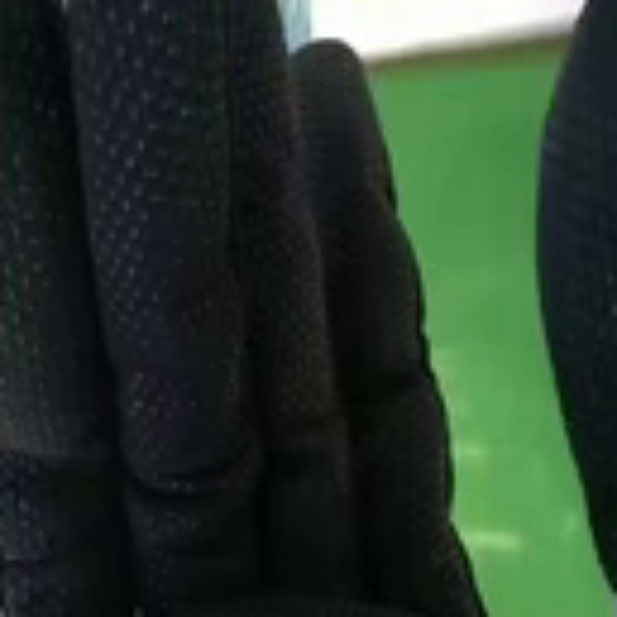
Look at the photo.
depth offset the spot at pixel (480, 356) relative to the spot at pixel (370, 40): 0.90 m
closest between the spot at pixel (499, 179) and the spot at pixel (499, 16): the spot at pixel (499, 16)
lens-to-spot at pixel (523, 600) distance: 1.23 m
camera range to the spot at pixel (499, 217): 1.21 m
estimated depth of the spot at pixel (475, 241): 1.22 m
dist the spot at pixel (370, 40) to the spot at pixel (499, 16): 0.07 m
